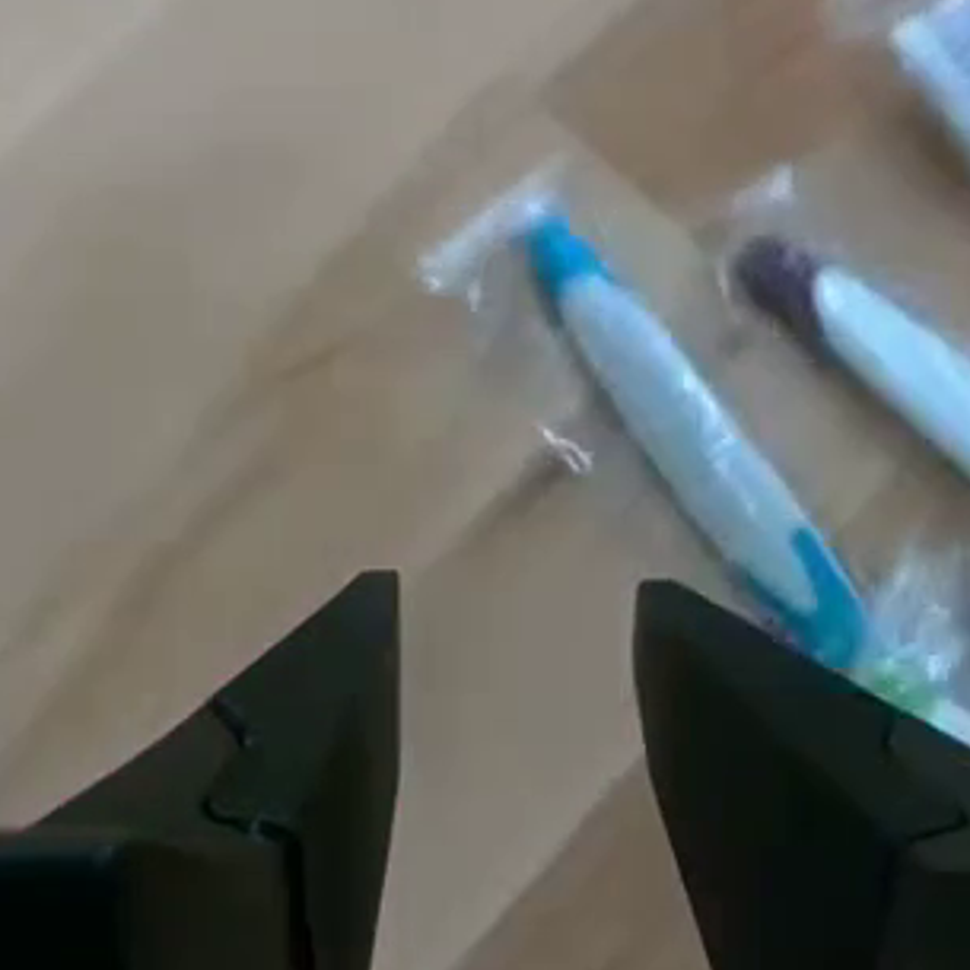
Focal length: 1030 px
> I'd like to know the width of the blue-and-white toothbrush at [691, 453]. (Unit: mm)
14 millimeters
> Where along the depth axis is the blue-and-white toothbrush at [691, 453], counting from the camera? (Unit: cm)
16.3 centimeters
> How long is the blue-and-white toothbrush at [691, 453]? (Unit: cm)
8.5 centimeters
